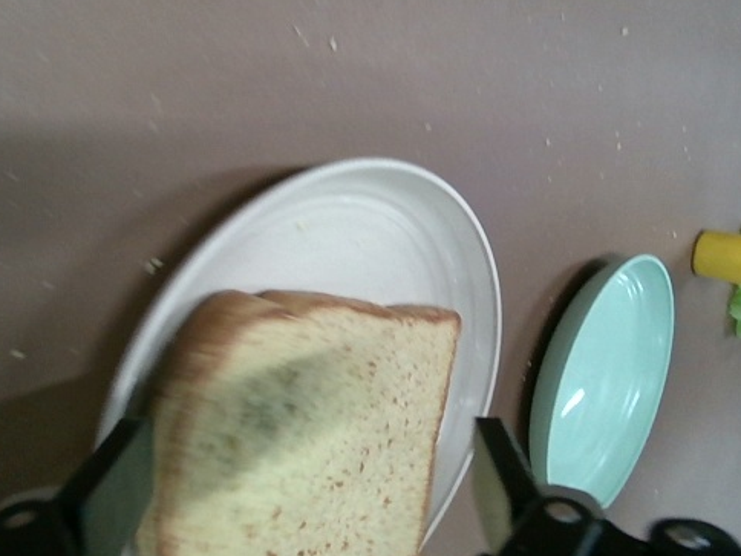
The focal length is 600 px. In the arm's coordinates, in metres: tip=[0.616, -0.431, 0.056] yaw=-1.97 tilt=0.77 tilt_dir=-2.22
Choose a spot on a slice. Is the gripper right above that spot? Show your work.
Slice: at (300, 402)
Where the gripper would land: (255, 394)
Offset right in the image ≈ 0.017 m
Offset up in the image ≈ -0.009 m
Image right, in the arm's axes = (cos(yaw), sin(yaw)) = (cos(-1.97), sin(-1.97)) = (-0.389, -0.921)
Image up, in the arm's axes = (-sin(yaw), cos(yaw)) = (0.921, -0.389)
Move = offset right * image right + offset up * image up = 0.017 * (-0.389, -0.921) + (-0.009) * (0.921, -0.389) = (-0.015, -0.012) m
Goal = tip + move = (0.616, -0.431) + (-0.015, -0.012) = (0.601, -0.443) m
Distance to move = sqrt((-0.015)^2 + (-0.012)^2) = 0.019 m
Lined up (within 0.02 m)? 0.019 < 0.02, so yes
